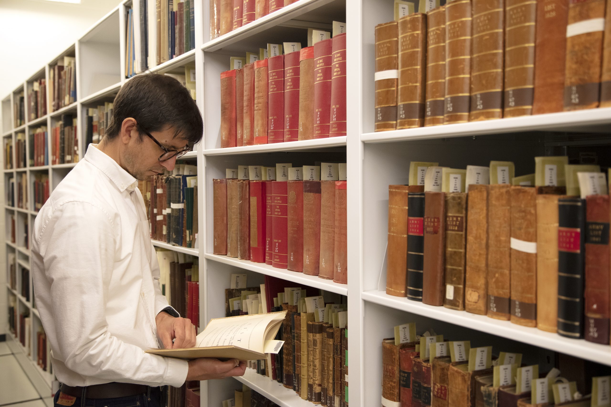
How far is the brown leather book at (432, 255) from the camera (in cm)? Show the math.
Endpoints: (436, 192), (433, 305)
Physical size ≈ 24.8 cm
Size in pixels = √((436 - 433)² + (305 - 192)²) = 113 px
Focal length ≈ 490 px
Distance = focal length × physical size / size in pixels = 490 × 24.8 / 113 = 107.5 cm
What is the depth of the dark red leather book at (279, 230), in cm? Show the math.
Endpoints: (279, 181), (279, 267)
Physical size ≈ 28.0 cm
Size in pixels = 267 - 181 = 86 px
Distance = focal length × physical size / size in pixels = 490 × 28.0 / 86 = 159.5 cm
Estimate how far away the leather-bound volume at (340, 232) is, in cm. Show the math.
Endpoints: (340, 180), (340, 283)
Physical size ≈ 27.7 cm
Size in pixels = 283 - 180 = 103 px
Distance = focal length × physical size / size in pixels = 490 × 27.7 / 103 = 131.8 cm
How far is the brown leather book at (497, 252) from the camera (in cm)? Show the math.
Endpoints: (499, 184), (498, 319)
Physical size ≈ 26.4 cm
Size in pixels = √((499 - 498)² + (319 - 184)²) = 135 px
Distance = focal length × physical size / size in pixels = 490 × 26.4 / 135 = 95.8 cm
